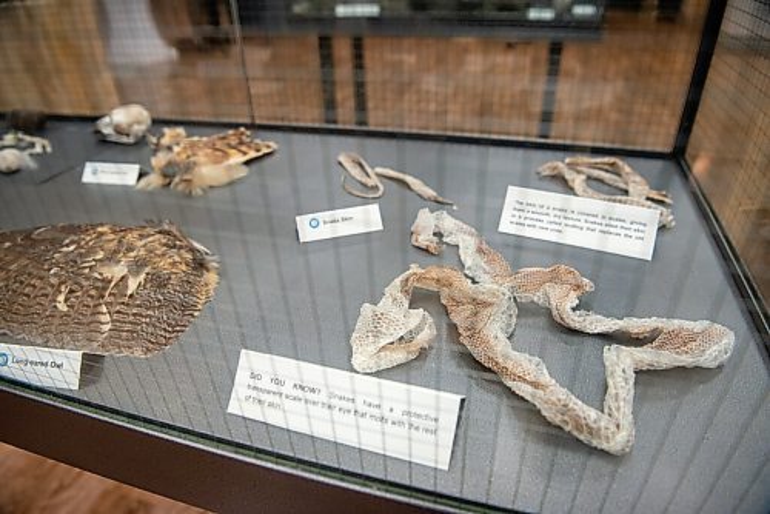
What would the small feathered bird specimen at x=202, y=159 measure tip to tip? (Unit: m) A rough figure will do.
Approximately 0.18 m

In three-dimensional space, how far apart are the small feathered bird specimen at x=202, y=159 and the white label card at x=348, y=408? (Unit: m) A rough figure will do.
Approximately 0.49 m

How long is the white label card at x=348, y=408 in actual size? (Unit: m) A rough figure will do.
Approximately 0.17 m

